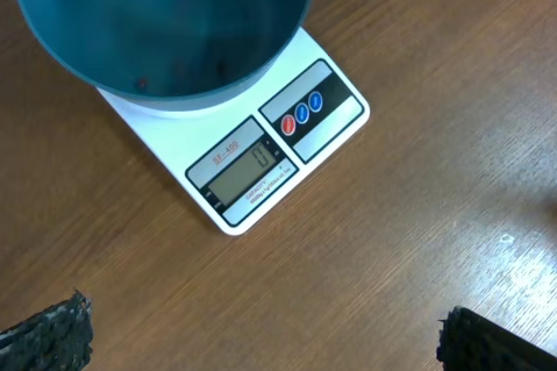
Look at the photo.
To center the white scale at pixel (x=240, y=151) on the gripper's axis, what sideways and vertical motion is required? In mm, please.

left: 25 and down: 26

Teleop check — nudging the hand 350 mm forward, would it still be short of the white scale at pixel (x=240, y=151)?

No

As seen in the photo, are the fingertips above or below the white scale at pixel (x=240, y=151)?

Below

